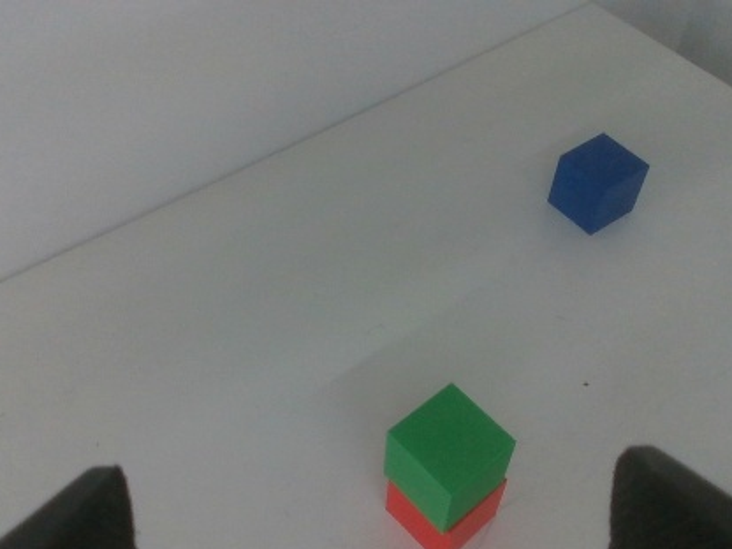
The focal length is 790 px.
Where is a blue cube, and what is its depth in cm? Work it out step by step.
Location: (602, 173)
Edge pixels: (570, 217), (622, 147)
Size in pixels = √((622 − 570)² + (217 − 147)²) = 87 px
Physical size ≈ 6.9 cm
Depth = focal length × physical size ÷ size in pixels = 790 × 6.9 ÷ 87 = 62.7 cm
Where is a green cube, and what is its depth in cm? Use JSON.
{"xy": [449, 447], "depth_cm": 40.5}
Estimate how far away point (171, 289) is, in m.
0.646
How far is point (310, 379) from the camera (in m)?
0.585
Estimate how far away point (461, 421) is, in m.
0.412
